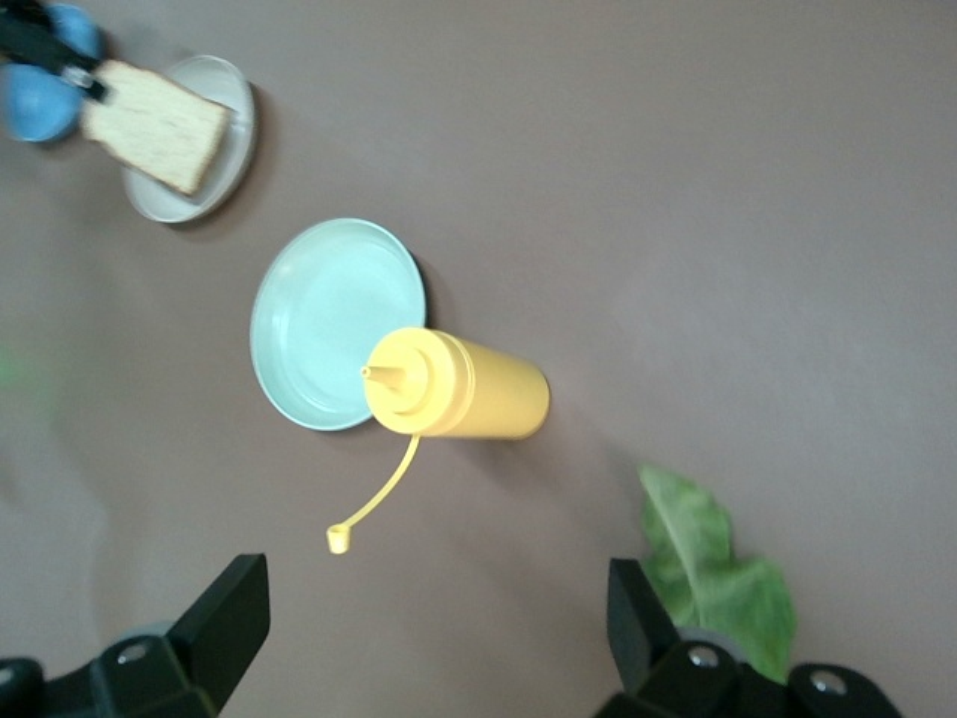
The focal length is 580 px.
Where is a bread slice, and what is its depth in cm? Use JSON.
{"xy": [165, 130], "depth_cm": 65.2}
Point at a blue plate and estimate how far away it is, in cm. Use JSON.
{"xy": [344, 284], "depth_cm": 55.7}
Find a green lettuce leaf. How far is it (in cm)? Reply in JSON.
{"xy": [709, 590], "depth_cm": 37.8}
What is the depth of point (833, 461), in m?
0.377
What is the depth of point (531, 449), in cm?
46.4
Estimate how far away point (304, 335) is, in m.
0.570
